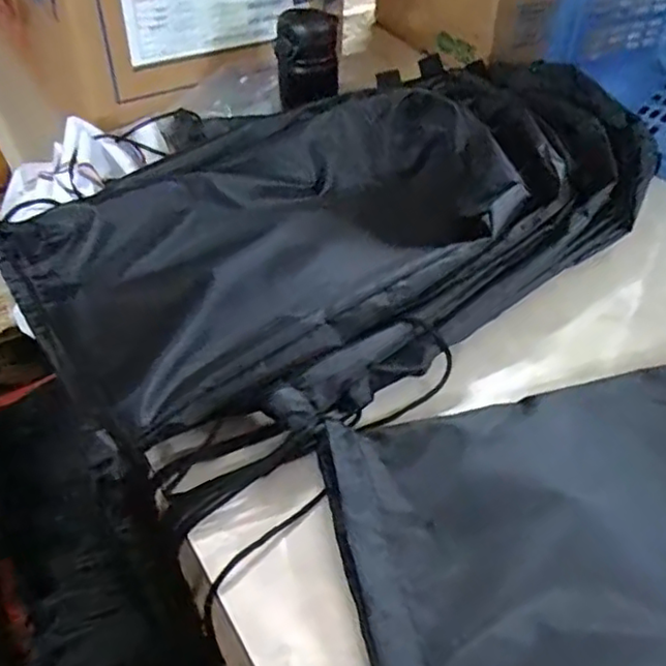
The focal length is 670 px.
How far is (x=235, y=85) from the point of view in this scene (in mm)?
718

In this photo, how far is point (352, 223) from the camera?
616 mm

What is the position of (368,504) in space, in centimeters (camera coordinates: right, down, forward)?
(2.2, 10.5, 41.3)

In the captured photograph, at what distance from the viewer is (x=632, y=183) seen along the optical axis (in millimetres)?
608

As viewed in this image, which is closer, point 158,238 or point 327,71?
point 158,238

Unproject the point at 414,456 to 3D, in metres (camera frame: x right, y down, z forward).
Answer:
(0.053, 0.080, 0.436)

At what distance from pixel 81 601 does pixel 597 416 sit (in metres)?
0.618

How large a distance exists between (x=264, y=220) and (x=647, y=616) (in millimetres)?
401

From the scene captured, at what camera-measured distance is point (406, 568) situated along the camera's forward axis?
1.276 feet

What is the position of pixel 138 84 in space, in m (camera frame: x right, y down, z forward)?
(-0.197, -0.252, 0.670)

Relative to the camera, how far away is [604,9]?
0.755m

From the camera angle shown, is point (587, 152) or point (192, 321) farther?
point (587, 152)

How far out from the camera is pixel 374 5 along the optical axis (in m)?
1.041

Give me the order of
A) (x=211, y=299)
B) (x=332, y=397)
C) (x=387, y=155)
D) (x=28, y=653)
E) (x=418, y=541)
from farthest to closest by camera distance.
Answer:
1. (x=28, y=653)
2. (x=387, y=155)
3. (x=211, y=299)
4. (x=332, y=397)
5. (x=418, y=541)

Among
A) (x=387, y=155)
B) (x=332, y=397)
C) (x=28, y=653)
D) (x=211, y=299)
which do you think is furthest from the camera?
(x=28, y=653)

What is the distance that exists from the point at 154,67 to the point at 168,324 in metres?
0.331

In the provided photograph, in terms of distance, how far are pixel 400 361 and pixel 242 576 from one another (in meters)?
0.179

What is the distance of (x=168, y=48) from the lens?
0.664 meters

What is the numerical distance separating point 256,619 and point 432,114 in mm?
462

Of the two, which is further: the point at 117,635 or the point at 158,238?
the point at 117,635

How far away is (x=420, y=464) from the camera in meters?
0.432

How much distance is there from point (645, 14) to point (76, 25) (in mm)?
751

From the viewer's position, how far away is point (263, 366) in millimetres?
444
